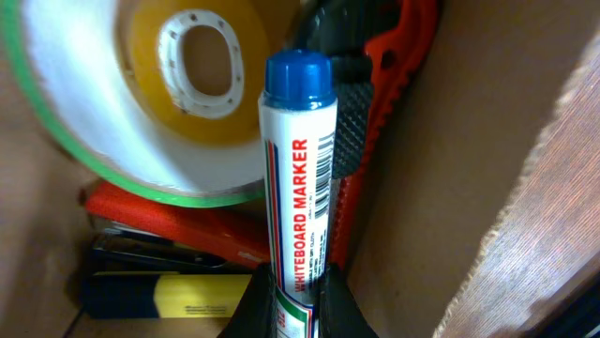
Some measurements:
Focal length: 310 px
Along the camera's viewing axis, the surface at (553, 307) is 24.1 cm out.
The surface at (167, 172) and the surface at (104, 313) differ in depth, and the closer of them is the surface at (167, 172).
The camera sees the surface at (112, 179) at a depth of 9.6 cm.
The estimated depth of the surface at (139, 207) from the camera is 13.7 cm.
The camera is separated from the surface at (416, 161) by 8.0 cm.
Measured point to point, the surface at (104, 313) and the surface at (435, 40) are 17.6 cm apart.
